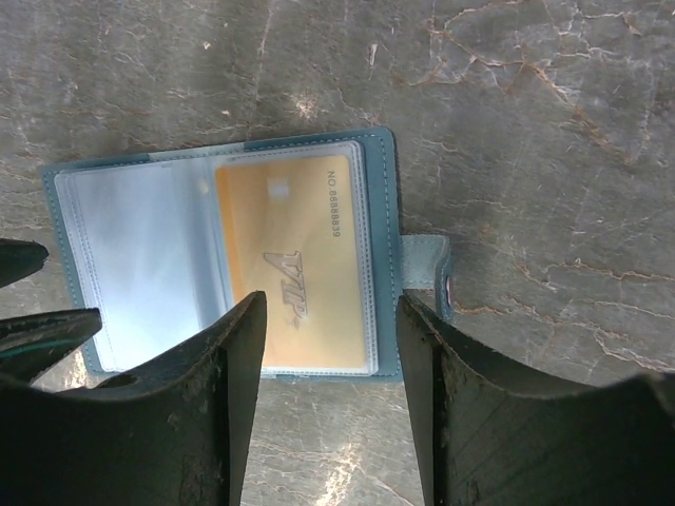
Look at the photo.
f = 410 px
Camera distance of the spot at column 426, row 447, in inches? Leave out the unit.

4

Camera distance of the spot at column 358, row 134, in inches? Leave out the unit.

6

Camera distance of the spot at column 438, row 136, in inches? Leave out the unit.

6

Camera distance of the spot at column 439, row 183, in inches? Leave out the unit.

6

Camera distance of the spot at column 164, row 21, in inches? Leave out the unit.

6

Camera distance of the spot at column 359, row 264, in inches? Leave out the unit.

6

